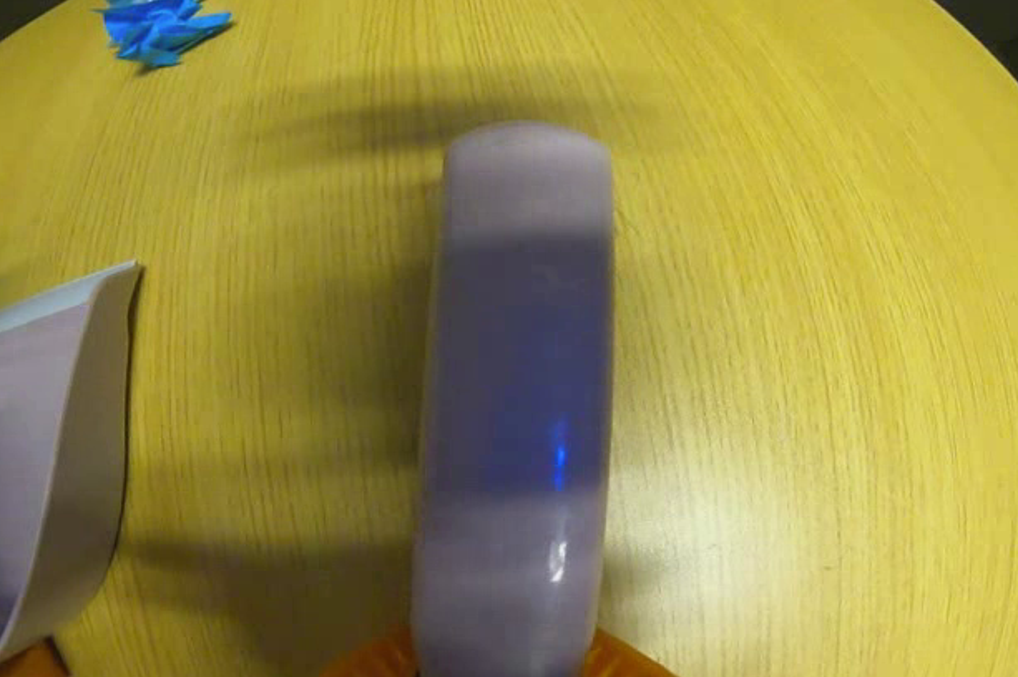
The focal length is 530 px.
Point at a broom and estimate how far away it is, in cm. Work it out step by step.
Position in the image: (512, 430)
Edge pixels: (416, 551), (600, 564)
Size in pixels = sqrt((600 - 416)**2 + (564 - 551)**2) = 184 px
Actual size ~ 3.6 cm
Depth = focal length * actual size / size in pixels = 530 * 3.6 / 184 = 10.4 cm
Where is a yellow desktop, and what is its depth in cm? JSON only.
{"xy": [910, 301], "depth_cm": 14.1}
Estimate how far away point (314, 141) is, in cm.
16.3
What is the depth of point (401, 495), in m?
0.148
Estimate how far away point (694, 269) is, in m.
0.146
